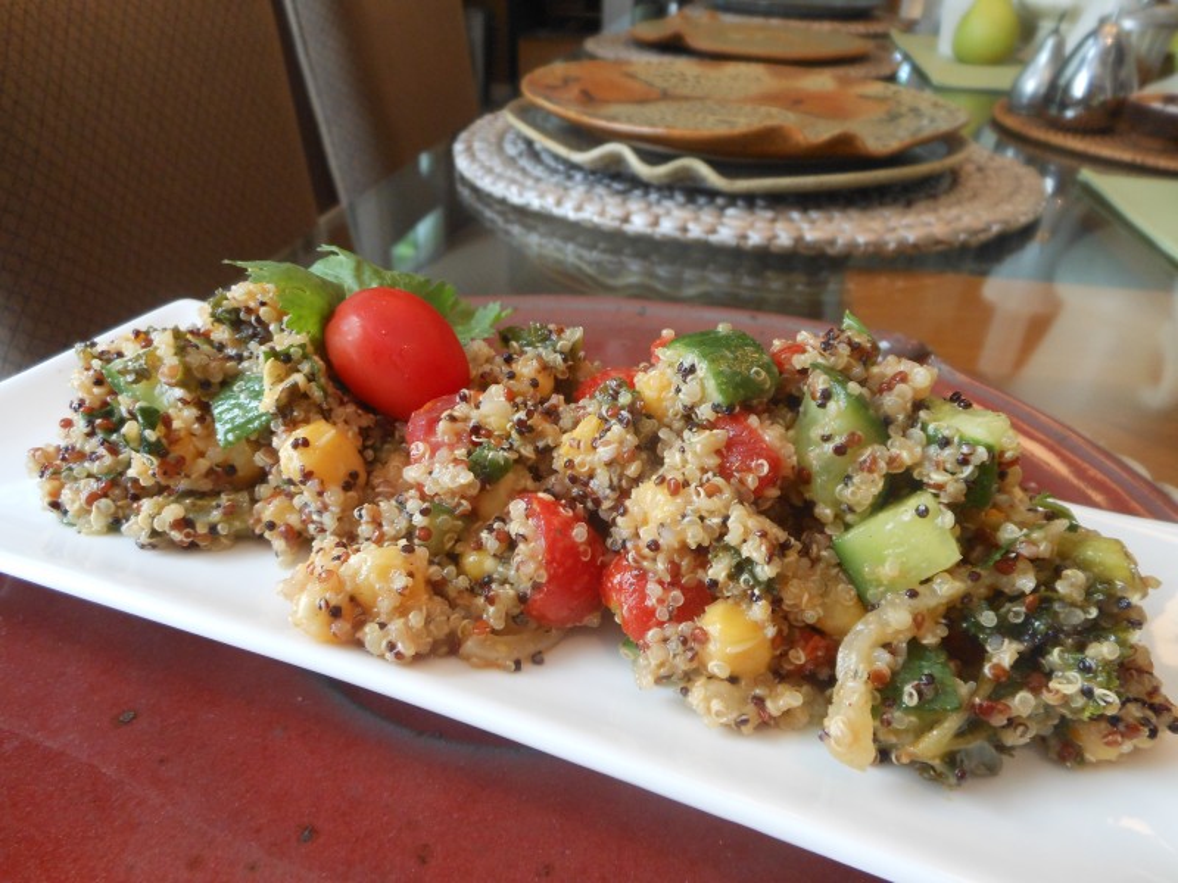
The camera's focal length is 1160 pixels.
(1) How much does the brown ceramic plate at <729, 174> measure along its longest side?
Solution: 282 millimeters
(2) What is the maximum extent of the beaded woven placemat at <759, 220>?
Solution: 356 millimeters
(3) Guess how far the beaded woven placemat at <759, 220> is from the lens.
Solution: 690 millimeters
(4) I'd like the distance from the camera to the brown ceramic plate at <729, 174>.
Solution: 727 millimeters
